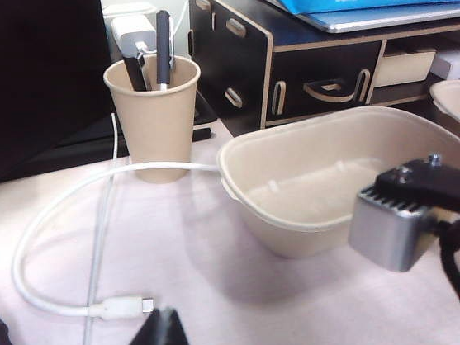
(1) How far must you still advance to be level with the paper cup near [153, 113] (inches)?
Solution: 7.9
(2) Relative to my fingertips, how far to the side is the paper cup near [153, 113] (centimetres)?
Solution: left 3.0
